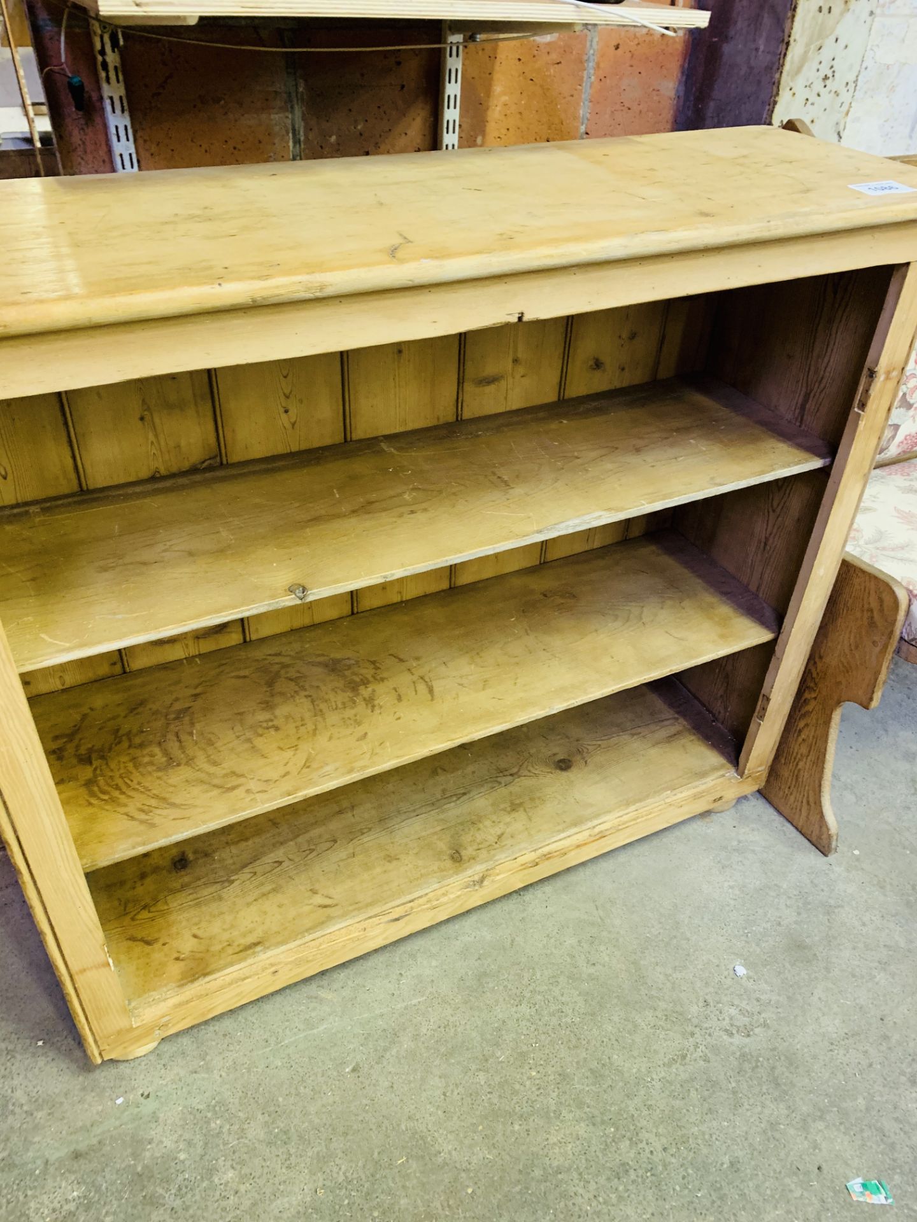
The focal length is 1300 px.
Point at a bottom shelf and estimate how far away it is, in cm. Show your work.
Location: (401, 852)
Edges: (113, 960), (714, 734)
Size in pixels = √((714 − 113)² + (960 − 734)²) = 642 px
Actual size ≈ 95.0 cm
Distance = focal length × actual size / size in pixels = 1300 × 95.0 / 642 = 192.4 cm
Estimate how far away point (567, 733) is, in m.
2.140
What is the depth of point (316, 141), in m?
1.846
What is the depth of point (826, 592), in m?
1.890
